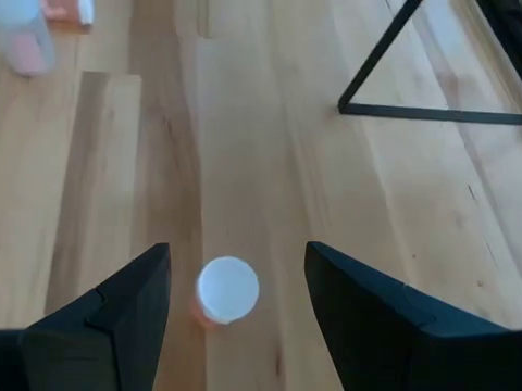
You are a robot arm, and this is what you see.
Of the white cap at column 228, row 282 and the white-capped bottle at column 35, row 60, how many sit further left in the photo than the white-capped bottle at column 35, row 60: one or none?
none
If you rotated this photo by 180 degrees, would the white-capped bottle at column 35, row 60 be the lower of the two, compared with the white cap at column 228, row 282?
yes
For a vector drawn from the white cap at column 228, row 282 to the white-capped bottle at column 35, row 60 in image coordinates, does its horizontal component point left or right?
left
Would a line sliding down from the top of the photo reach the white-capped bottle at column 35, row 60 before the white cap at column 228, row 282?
yes
